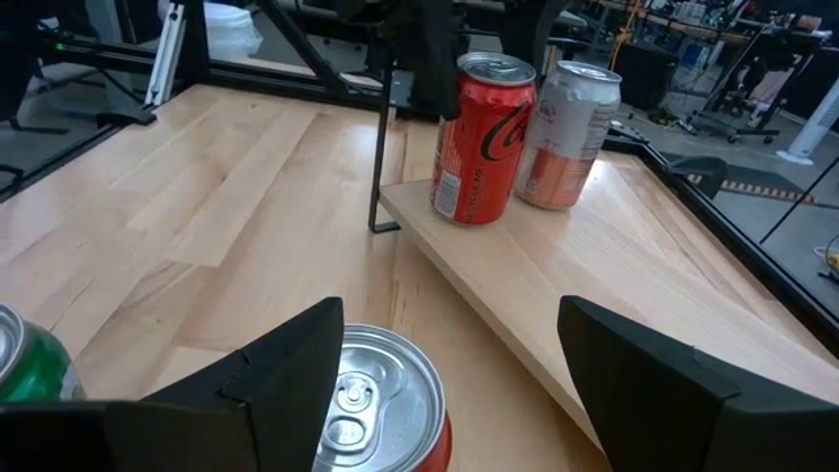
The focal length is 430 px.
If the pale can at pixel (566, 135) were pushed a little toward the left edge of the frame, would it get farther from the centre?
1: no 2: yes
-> 1: no
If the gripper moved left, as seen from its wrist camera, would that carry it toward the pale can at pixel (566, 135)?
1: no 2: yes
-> 1: no
